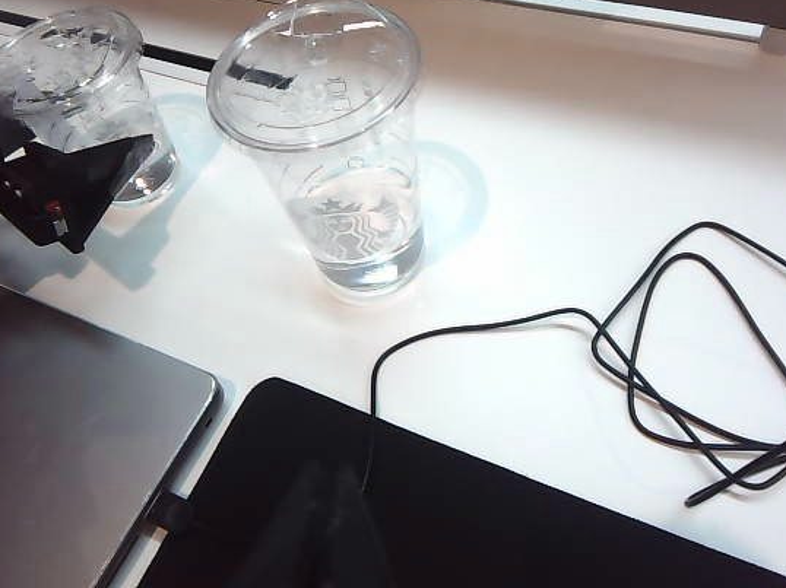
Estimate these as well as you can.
Q1. Please report the distance between the fingertips and the upright cup at [76, 92]. (in cm) Round it. Spell it out.
A1. thirty-five centimetres

